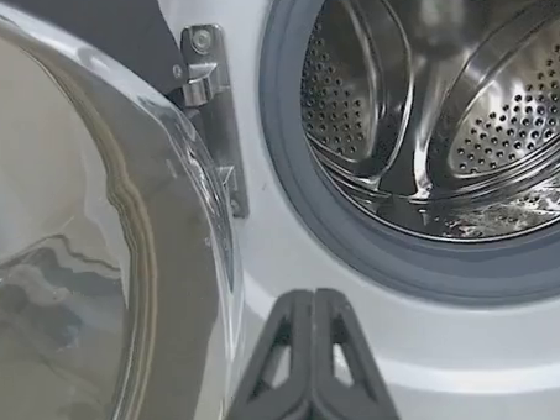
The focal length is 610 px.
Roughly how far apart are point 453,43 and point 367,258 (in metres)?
0.397

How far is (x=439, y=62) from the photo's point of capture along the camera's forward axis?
2.535 feet

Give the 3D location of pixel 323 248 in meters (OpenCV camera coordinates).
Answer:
(0.034, 0.032, 0.484)

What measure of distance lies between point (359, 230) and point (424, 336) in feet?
0.377

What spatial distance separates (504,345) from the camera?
0.500 m

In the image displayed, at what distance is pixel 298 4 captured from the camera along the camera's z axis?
15.87 inches

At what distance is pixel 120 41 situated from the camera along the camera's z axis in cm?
32.1

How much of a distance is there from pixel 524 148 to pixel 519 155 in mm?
10

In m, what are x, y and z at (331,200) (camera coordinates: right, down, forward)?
(0.039, -0.006, 0.465)

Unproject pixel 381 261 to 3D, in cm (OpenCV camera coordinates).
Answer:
(8.1, 4.2, 48.5)

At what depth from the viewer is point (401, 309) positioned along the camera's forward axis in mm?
500

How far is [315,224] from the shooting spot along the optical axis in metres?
0.475

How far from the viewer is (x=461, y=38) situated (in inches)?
29.80

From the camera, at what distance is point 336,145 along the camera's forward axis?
82.5 cm

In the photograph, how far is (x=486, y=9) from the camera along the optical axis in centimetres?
73.7
